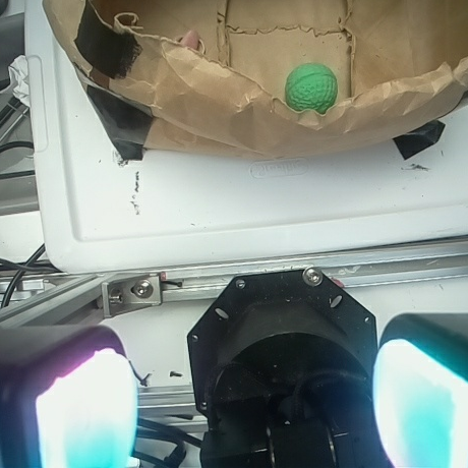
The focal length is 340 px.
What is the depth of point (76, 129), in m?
0.283
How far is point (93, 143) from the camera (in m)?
0.282
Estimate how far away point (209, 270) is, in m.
0.280
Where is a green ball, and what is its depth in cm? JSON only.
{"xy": [310, 86], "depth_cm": 24.0}
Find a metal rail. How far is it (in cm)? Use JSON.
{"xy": [420, 259], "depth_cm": 27.2}
